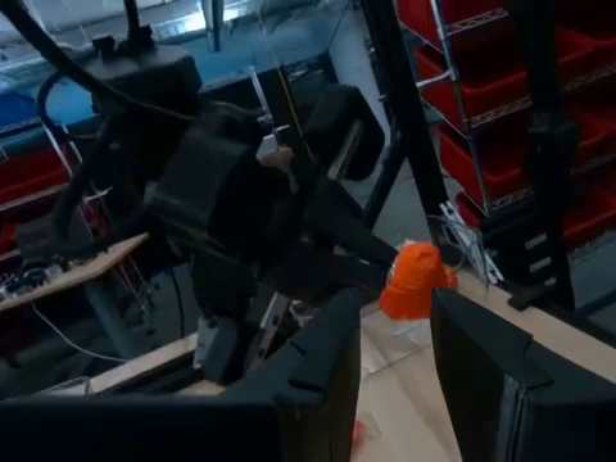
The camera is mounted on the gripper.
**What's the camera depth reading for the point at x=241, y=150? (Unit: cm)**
20.6

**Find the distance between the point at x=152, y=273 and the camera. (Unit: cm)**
371.5

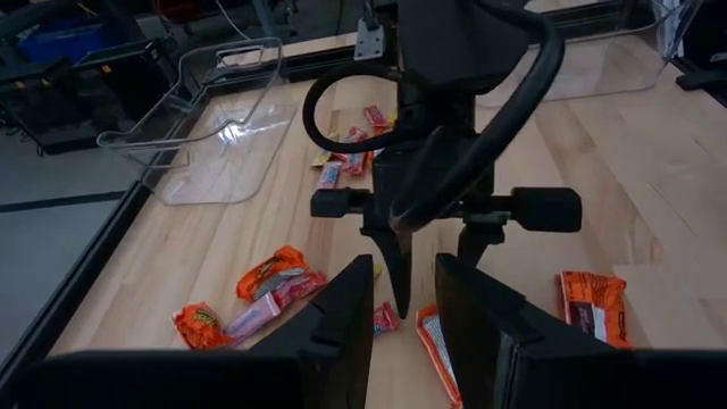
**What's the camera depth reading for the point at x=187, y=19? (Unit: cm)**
299.6

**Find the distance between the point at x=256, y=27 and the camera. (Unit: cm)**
278.7

